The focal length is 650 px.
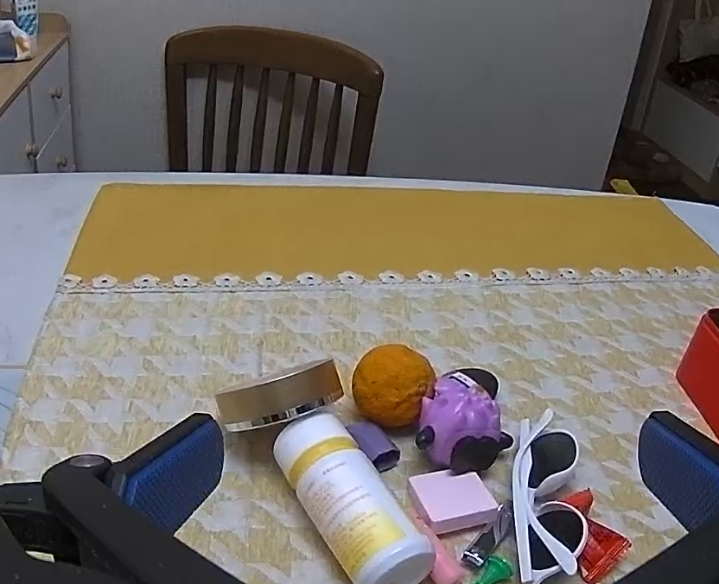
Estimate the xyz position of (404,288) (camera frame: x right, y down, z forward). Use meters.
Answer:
(0.039, -0.003, 0.554)

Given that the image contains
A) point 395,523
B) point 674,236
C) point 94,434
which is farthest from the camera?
point 674,236

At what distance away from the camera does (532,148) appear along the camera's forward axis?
149.2 cm

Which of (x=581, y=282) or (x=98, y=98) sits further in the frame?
(x=98, y=98)

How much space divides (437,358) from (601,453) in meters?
0.142

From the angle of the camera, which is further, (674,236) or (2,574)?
(674,236)

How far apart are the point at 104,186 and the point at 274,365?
1.071ft

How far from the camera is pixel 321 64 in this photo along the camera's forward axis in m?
1.142

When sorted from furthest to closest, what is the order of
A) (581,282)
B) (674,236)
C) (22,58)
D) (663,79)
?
(663,79)
(22,58)
(674,236)
(581,282)

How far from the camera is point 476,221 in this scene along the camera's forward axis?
66.4 cm

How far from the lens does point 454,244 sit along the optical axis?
62.3 centimetres

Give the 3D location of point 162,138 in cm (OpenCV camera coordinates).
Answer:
(-42.3, -31.9, 130.8)

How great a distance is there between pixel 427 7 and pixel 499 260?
856mm

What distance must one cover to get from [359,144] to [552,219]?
0.568 metres

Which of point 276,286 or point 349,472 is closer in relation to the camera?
point 349,472

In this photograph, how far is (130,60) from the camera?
1.197 metres

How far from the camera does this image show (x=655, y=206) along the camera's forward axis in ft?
2.488

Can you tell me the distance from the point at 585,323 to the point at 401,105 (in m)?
0.948

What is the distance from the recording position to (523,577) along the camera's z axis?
0.312 metres

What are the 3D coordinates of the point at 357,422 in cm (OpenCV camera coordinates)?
(-0.2, 8.5, 41.9)

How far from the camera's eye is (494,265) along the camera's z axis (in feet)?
1.961

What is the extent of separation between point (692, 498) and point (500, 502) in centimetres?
28.4

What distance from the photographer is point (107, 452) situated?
375 mm
